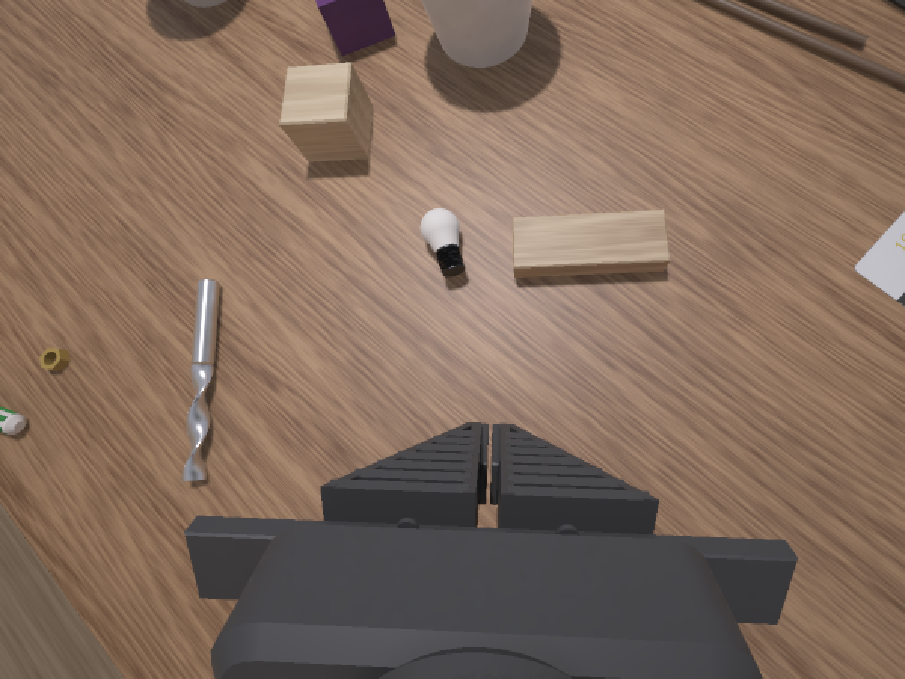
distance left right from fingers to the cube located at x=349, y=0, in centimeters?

9.3 centimeters left

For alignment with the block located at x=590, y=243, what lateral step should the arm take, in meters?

0.052 meters right

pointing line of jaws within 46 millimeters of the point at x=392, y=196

no

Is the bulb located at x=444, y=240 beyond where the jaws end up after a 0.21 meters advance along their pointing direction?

no

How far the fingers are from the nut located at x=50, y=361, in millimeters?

around 306 millimeters

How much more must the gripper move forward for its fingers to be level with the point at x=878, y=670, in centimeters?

around 2.4 centimeters

